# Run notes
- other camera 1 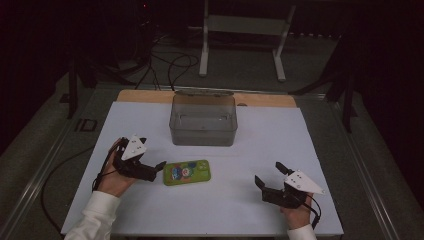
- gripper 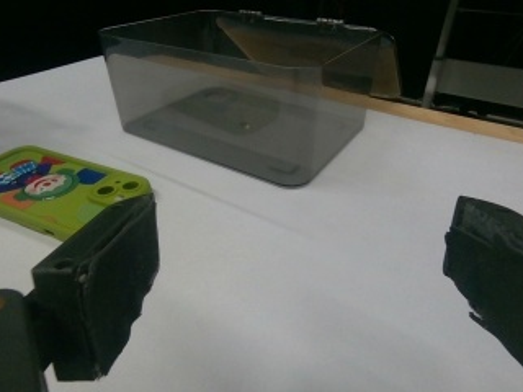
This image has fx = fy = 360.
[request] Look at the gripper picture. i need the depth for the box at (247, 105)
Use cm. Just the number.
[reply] 27.1
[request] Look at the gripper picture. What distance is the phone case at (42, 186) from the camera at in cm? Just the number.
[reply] 27.5
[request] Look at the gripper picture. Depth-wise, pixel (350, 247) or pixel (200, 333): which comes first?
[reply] pixel (200, 333)
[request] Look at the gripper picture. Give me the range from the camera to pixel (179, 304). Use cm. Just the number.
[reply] 20.1
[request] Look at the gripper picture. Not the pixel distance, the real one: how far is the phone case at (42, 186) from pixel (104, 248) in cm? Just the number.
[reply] 25.0
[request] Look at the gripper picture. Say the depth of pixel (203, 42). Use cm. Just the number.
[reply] 45.4
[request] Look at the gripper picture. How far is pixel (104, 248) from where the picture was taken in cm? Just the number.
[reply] 6.7
